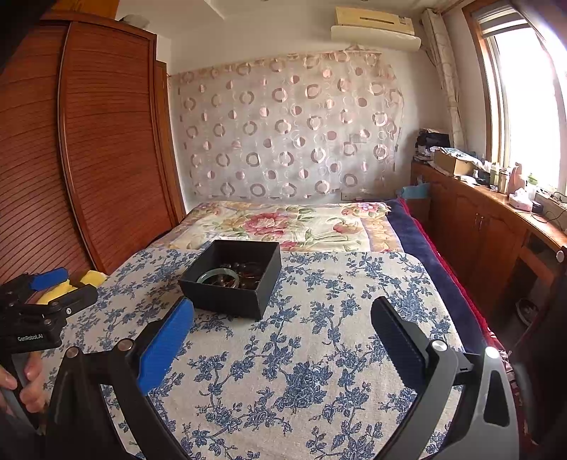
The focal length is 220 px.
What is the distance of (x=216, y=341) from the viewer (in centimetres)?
26.3

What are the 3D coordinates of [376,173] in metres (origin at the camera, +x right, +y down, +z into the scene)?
(0.924, -0.648, 1.942)

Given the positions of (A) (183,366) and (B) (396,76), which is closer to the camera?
(A) (183,366)

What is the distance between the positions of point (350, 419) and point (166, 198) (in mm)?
1510

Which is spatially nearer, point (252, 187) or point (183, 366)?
point (183, 366)

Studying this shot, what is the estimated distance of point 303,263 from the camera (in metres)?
0.412

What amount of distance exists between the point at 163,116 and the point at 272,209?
63.28 inches

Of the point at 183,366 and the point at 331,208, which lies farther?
the point at 331,208

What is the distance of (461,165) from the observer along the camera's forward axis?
1.131 metres

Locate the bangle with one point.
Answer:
[209,275]

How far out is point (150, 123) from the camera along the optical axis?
104.8 centimetres

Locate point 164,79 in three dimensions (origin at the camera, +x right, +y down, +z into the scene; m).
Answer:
(-1.272, -1.729, 1.634)

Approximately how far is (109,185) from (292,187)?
1680 millimetres

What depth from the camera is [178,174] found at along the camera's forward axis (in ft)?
7.281

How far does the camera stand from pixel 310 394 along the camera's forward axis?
0.189 meters

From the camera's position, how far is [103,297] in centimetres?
33.6

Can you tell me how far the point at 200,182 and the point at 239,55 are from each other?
1454mm

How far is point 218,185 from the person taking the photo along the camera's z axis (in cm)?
224.1
